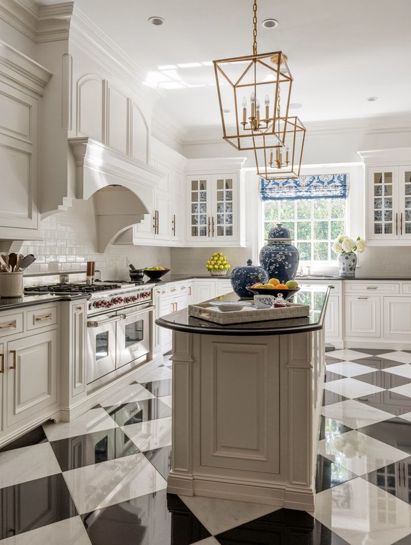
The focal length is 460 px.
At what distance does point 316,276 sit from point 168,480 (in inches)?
175

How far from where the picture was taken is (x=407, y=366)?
15.9ft

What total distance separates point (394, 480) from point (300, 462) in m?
0.66

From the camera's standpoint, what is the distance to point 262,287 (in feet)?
9.01

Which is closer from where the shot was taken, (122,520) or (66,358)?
(122,520)

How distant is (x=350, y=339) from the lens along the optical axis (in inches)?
234

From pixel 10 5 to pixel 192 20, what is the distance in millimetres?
1336

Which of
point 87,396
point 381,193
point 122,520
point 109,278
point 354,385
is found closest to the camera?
point 122,520

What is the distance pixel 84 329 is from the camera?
3.44m

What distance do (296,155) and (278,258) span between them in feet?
11.4

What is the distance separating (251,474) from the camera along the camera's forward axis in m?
2.21

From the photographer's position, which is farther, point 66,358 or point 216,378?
point 66,358

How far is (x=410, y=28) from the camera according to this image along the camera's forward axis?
373cm

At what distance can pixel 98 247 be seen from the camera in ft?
15.7

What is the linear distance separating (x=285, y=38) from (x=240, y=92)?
131 centimetres

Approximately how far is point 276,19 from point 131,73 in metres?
1.53

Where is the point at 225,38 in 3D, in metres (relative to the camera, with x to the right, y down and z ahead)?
(0.17, -2.01, 3.90)

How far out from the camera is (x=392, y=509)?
2148 mm

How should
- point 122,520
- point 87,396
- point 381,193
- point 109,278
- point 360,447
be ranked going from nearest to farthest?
point 122,520, point 360,447, point 87,396, point 109,278, point 381,193

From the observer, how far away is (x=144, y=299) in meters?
4.59

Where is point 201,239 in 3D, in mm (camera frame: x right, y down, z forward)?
(-53, -485, 6598)

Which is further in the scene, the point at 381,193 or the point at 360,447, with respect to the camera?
the point at 381,193

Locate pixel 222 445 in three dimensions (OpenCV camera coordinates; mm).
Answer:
(84, 854, 2246)
